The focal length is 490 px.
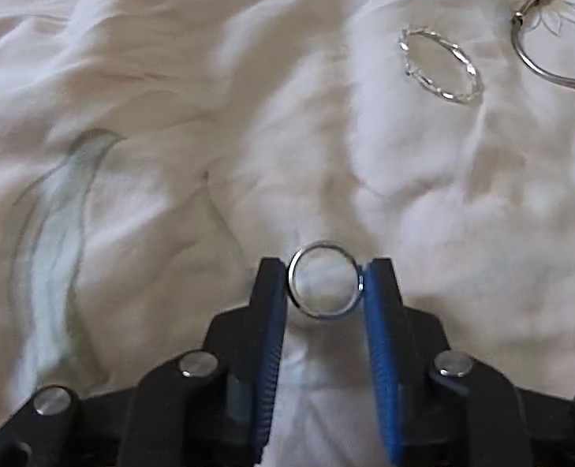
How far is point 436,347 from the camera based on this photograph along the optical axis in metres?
0.091

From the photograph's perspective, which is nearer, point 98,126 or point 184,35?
point 98,126

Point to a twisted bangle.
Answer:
(440,65)

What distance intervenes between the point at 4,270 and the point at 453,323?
0.125 m

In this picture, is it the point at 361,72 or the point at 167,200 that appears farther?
the point at 361,72

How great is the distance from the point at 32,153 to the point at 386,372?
0.109 meters

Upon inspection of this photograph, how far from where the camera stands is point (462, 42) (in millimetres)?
184

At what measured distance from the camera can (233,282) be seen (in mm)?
137

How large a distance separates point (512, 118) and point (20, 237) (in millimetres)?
175

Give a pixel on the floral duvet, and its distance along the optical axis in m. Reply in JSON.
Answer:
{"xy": [96, 8], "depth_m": 0.142}

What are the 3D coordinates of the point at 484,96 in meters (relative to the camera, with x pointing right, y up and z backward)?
(0.077, 0.052, -0.173)

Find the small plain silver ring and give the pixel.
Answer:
[322, 279]

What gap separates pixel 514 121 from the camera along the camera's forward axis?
0.558 ft

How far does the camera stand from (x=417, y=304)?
0.447ft

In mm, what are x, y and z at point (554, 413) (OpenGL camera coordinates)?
(45, -34, -72)

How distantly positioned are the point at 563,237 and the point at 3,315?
0.574 feet

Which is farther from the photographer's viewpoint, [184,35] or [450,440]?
[184,35]

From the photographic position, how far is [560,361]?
5.13 inches

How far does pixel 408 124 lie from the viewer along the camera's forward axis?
0.532 feet

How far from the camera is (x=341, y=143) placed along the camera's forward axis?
0.158m
